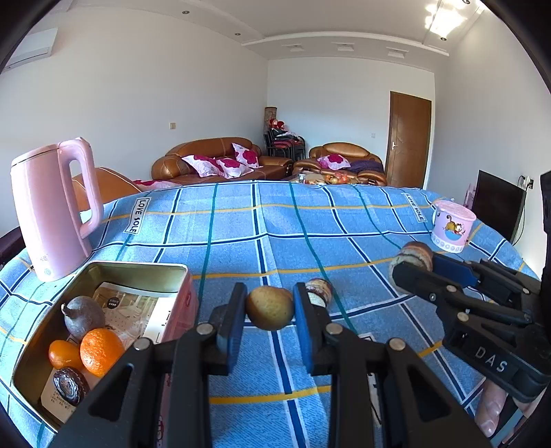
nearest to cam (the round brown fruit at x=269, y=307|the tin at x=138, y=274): round brown fruit
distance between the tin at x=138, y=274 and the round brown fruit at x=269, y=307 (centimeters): 18
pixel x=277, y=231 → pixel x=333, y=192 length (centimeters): 18
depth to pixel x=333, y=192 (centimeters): 43
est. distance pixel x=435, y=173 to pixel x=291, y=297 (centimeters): 441
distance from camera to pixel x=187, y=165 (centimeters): 216
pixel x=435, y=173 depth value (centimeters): 295
